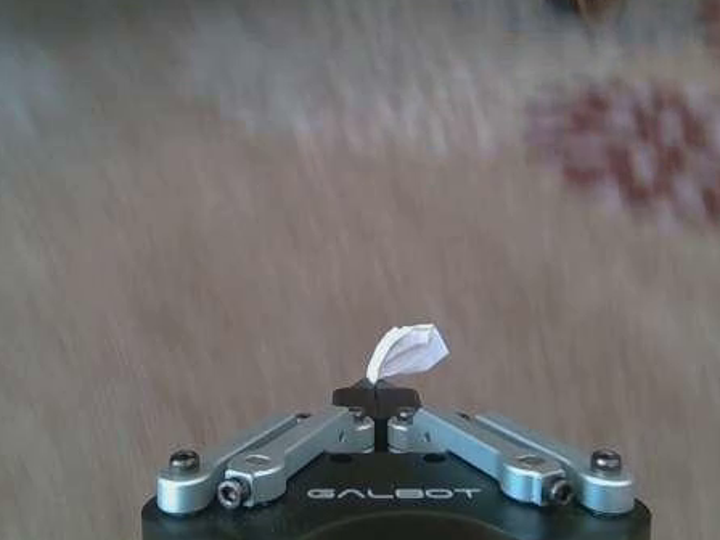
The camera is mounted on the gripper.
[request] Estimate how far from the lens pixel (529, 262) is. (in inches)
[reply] 16.4
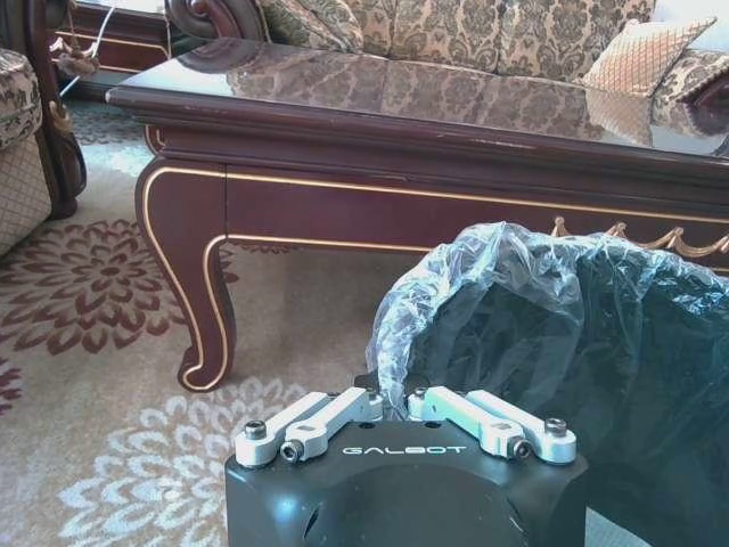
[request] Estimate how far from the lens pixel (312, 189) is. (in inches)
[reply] 23.9
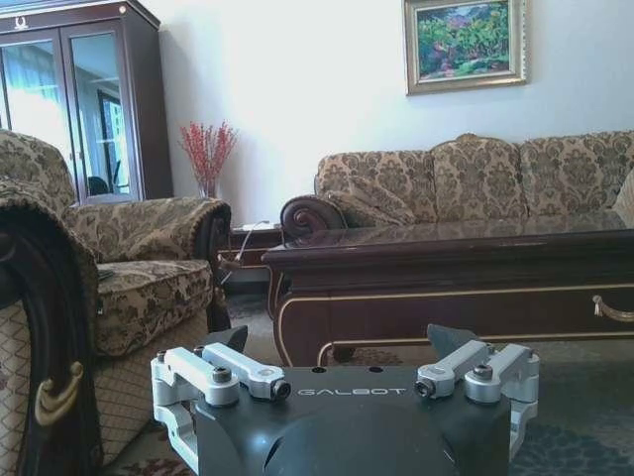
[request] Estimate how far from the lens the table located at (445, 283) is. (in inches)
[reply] 28.9
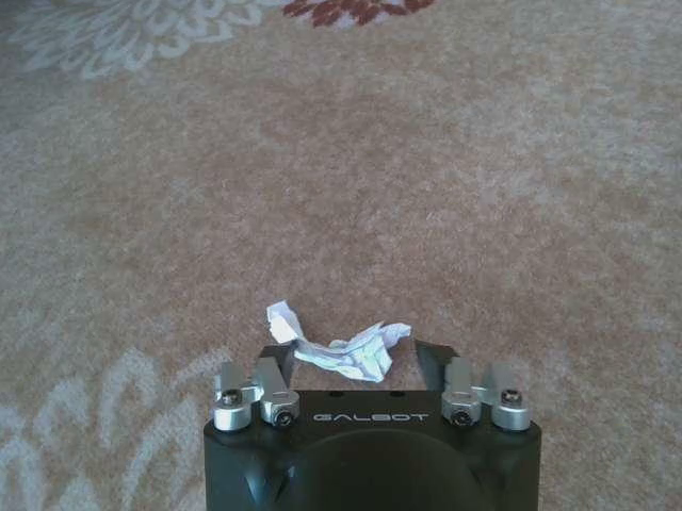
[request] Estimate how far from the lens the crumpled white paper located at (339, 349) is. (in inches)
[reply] 9.6
